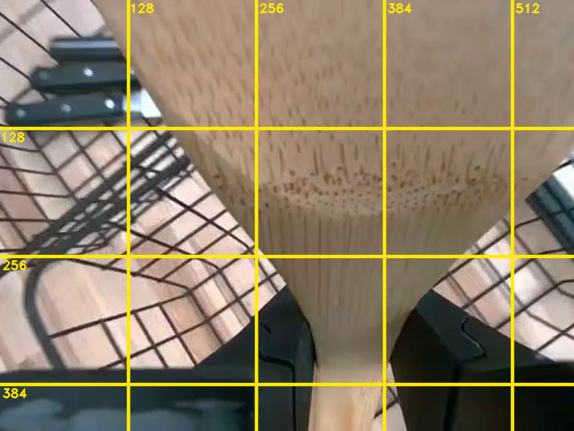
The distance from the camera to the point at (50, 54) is 328 mm.
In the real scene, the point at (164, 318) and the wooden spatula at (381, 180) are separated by 284 mm, point to point.
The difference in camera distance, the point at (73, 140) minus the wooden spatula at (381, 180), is 279 mm.
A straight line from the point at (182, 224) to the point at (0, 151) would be 175 mm long.
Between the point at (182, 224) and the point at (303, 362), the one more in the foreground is the point at (303, 362).
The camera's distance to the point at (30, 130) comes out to 341 mm.
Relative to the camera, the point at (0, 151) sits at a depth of 347 mm.
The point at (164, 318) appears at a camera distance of 309 mm.
